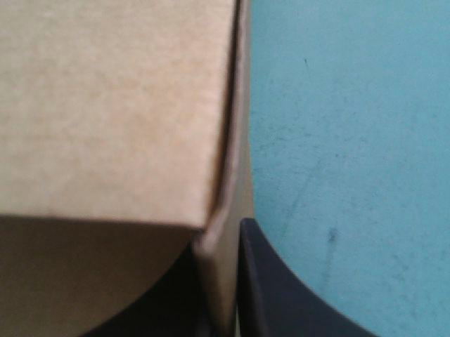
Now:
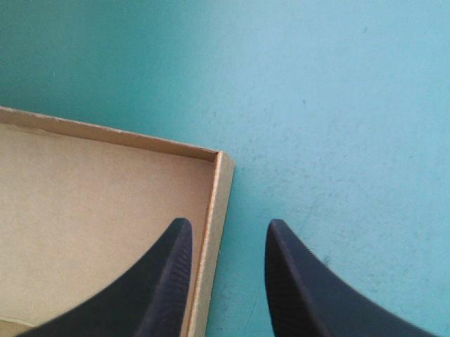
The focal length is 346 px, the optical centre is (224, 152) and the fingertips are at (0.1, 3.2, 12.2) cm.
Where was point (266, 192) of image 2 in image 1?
[258, 150]
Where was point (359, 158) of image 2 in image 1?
[371, 116]
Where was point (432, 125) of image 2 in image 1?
out of view
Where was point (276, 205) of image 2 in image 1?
[270, 165]
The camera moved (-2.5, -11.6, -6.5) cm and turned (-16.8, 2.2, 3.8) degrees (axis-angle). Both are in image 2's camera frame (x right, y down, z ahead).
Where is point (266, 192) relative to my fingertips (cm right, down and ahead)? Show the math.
Match in image 1: (258, 150)
Lens distortion: small
Without the rotation = (258, 150) rotated by (16.8, -2.2, -3.8) degrees = (242, 44)
Disparity in y = 44 − 192 = -148 px
Pixels from centre = 44 − 152 = -108 px
Depth = (focal length × move down − pixels from centre × move ahead) ÷ disparity = (346 × (-11.6) − (-108) × (-6.5)) ÷ (-148) = (-4013.6 − 702) ÷ (-148) = -4715.6 ÷ (-148) = 31.9 cm
Right of the camera = (x − centre x) × depth ÷ focal length = (266 − 224) × 31.9 ÷ 346 = 3.9 cm
Down from the camera = (y − centre y) × depth ÷ focal length = (192 − 152) × 31.9 ÷ 346 = 3.7 cm
From the fingertips = (right, down, depth) − fingertips = (3.9, 3.7, 31.9) − (0.1, 3.2, 12.2) = (3.8, 0.5, 19.7) cm
Is that point where the fingertips would close? no
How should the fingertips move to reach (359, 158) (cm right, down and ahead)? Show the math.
Match in image 1: (371, 116)
Lens distortion: small
Without the rotation = (371, 116) rotated by (16.8, -2.2, -3.8) degrees = (360, -2)
Disparity in y = -2 − 158 = -160 px
Pixels from centre = -2 − 152 = -154 px
Depth = (focal length × move down − pixels from centre × move ahead) ÷ disparity = (346 × (-11.6) − (-154) × (-6.5)) ÷ (-160) = (-4013.6 − 1001) ÷ (-160) = -5014.6 ÷ (-160) = 31.3 cm
Right of the camera = (x − centre x) × depth ÷ focal length = (359 − 224) × 31.3 ÷ 346 = 12.2 cm
Down from the camera = (y − centre y) × depth ÷ focal length = (158 − 152) × 31.3 ÷ 346 = 0.5 cm
From the fingertips = (right, down, depth) − fingertips = (12.2, 0.5, 31.3) − (0.1, 3.2, 12.2) = (12.1, -2.7, 19.1) cm
Is that point where the fingertips would close? no
